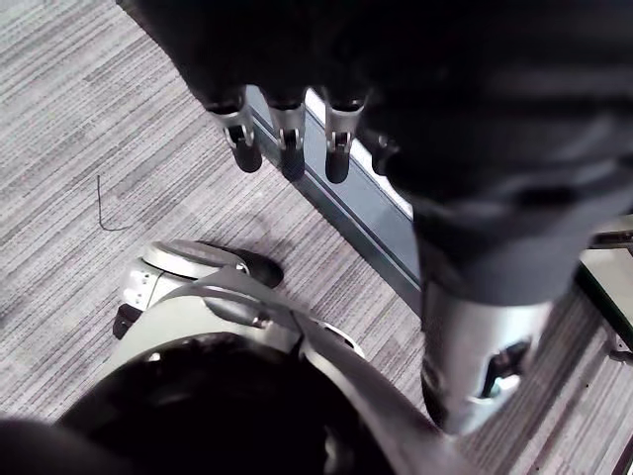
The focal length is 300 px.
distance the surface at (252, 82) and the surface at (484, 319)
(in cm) 9.3 cm
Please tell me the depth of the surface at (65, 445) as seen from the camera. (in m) 0.083 m
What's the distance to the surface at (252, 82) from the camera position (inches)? 3.5 in
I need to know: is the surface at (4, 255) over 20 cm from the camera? yes
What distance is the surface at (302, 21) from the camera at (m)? 0.063 m
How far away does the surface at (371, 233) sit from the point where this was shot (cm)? 49.1 cm
